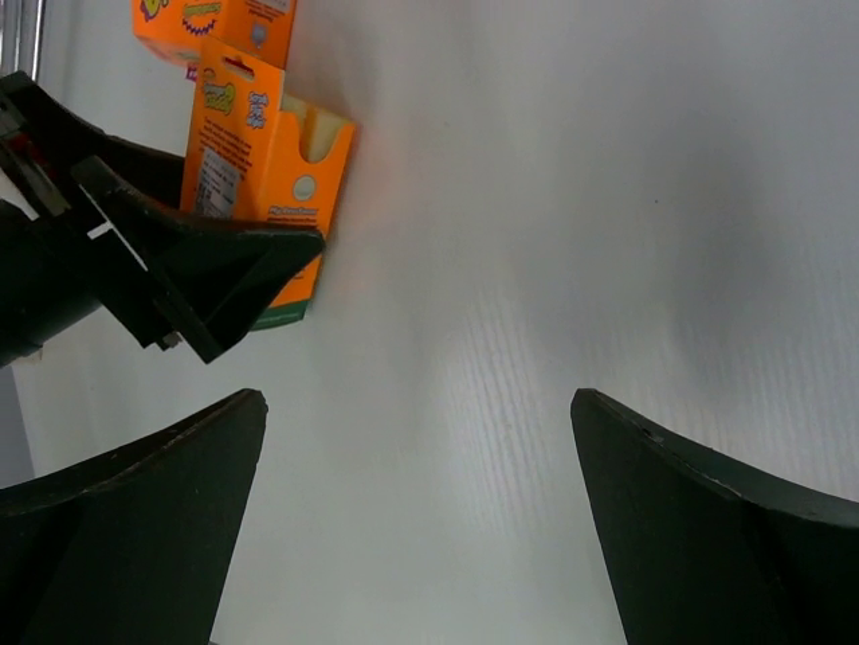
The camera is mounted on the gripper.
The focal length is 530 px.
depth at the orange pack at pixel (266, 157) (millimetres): 236
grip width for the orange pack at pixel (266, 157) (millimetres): 80
